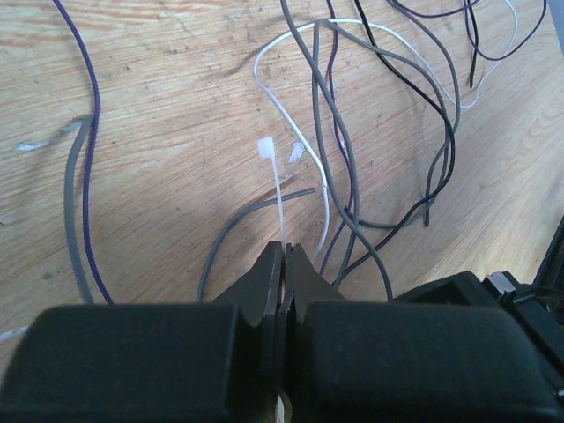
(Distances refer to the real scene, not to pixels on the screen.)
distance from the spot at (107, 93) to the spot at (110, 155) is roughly 2.5 cm
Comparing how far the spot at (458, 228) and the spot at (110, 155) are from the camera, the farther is the spot at (458, 228).
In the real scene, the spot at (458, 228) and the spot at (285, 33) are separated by 20.3 cm, point to point.
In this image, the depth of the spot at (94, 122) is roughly 13.2 cm.
